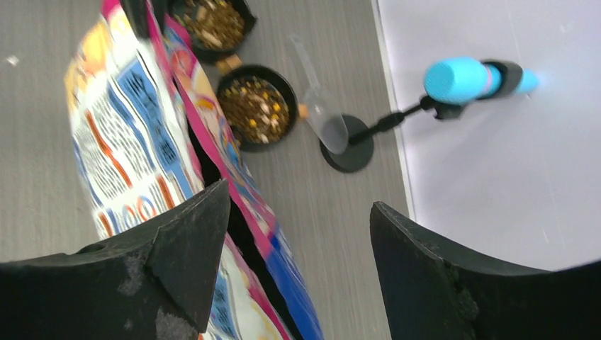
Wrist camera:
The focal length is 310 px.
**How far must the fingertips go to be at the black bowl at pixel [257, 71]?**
14.9 in in a straight line.

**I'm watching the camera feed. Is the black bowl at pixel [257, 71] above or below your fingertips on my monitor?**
The black bowl at pixel [257, 71] appears above the fingertips in the camera image.

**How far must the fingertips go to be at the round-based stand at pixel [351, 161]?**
16.4 in in a straight line.

